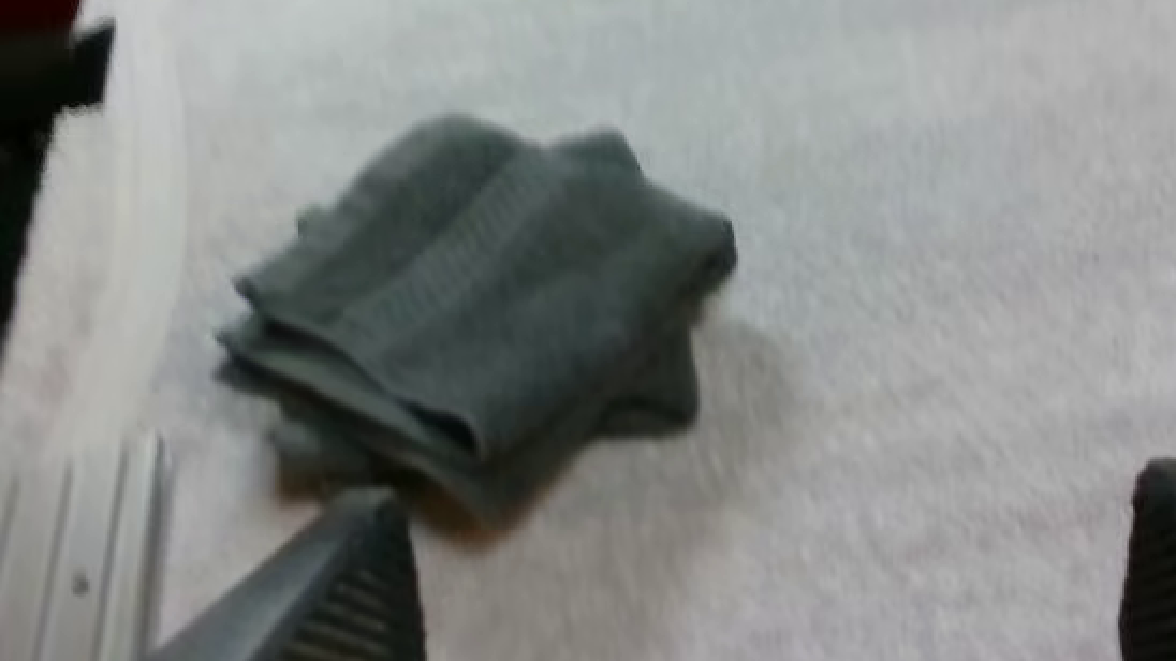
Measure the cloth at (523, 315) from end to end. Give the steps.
True size ≈ 16.2 cm
Edge pixels: (348, 189), (679, 428)
Apparent size = √((679 - 348)² + (428 - 189)²) = 408 px
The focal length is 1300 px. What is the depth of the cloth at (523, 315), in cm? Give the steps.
Distance from the camera = focal length · true size / apparent size = 1300 · 16.2 / 408 = 51.6 cm
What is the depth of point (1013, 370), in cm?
47.2
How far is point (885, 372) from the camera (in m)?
0.478
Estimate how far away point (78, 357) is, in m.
0.528
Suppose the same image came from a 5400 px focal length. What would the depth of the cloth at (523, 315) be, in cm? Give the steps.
Distance from the camera = focal length · true size / apparent size = 5400 · 16.2 / 408 = 214.4 cm
